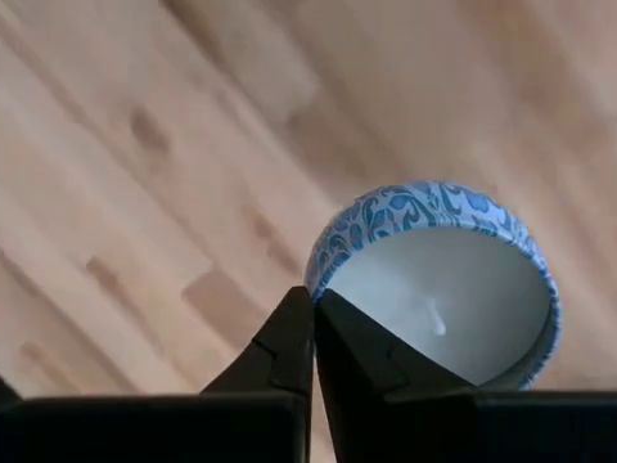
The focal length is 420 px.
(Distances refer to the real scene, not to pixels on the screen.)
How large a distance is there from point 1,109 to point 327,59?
0.766 ft

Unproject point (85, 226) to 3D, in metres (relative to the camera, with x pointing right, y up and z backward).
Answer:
(-0.168, 0.003, -0.303)

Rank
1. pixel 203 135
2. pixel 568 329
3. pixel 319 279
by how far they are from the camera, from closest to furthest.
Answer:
pixel 319 279 → pixel 203 135 → pixel 568 329

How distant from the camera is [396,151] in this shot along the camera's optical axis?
278 mm

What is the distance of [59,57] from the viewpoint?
0.893ft

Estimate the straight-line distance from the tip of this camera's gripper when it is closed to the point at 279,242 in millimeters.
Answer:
191

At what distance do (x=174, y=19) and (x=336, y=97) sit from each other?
116mm

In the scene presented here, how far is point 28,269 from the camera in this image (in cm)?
31.4

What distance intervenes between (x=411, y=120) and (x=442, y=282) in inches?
7.23

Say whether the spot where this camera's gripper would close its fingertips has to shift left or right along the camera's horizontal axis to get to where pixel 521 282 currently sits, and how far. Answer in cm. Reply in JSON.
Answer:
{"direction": "right", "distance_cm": 5.0}

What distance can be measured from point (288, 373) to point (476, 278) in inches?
2.63

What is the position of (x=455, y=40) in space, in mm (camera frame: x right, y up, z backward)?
(89, 116, -259)

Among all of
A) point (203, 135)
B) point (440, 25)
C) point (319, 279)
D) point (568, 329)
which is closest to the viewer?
point (319, 279)

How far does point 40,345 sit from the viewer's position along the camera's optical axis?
332mm

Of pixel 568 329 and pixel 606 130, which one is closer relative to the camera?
pixel 606 130

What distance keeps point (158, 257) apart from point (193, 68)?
0.14 m

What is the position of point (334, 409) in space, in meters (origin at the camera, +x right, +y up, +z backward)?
(0.005, -0.035, -0.082)

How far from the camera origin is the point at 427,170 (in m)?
0.28

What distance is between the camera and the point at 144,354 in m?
0.33

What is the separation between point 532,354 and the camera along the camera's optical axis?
0.12 meters

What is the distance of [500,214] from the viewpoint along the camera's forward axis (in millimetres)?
103

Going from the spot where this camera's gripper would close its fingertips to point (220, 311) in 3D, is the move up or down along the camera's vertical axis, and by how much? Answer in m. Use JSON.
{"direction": "down", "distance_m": 0.043}

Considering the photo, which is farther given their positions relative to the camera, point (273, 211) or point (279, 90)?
point (273, 211)

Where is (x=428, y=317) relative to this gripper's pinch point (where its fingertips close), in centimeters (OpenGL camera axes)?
(3.0, -0.5, -0.8)

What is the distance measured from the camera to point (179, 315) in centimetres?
31.8

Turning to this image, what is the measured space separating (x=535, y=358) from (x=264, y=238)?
0.683 feet

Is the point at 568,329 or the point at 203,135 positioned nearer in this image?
the point at 203,135
